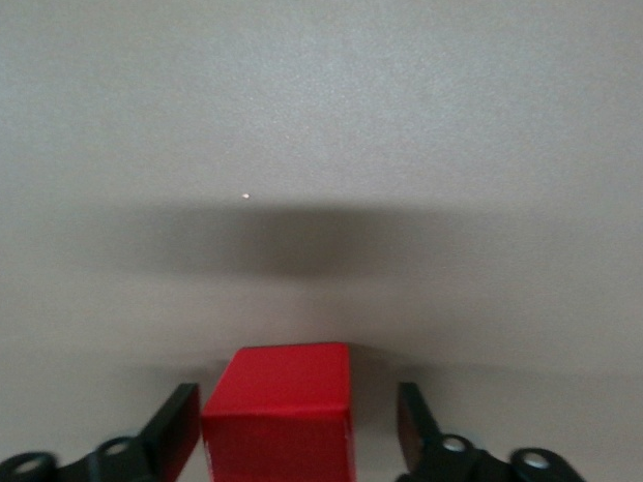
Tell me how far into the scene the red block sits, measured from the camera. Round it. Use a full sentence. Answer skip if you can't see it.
The camera's distance to the red block comes out to 13 centimeters.
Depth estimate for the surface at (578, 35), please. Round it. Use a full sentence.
The depth at the surface at (578, 35) is 15 centimeters.
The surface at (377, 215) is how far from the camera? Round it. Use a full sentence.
From where the picture was taken, the surface at (377, 215) is about 16 centimeters away.
